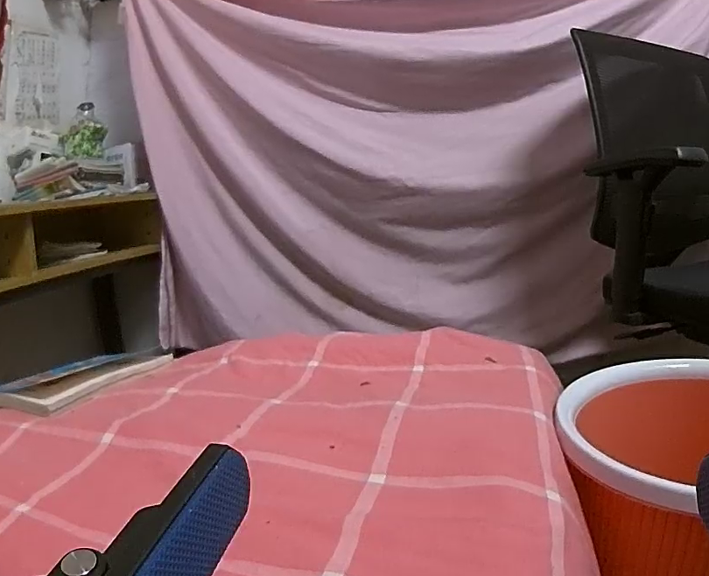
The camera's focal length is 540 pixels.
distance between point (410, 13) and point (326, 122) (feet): 1
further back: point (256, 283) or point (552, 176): point (256, 283)
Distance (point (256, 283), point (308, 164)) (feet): 1
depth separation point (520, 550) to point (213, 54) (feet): 3
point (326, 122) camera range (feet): 4
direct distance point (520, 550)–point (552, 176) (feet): 3
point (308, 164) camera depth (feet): 4
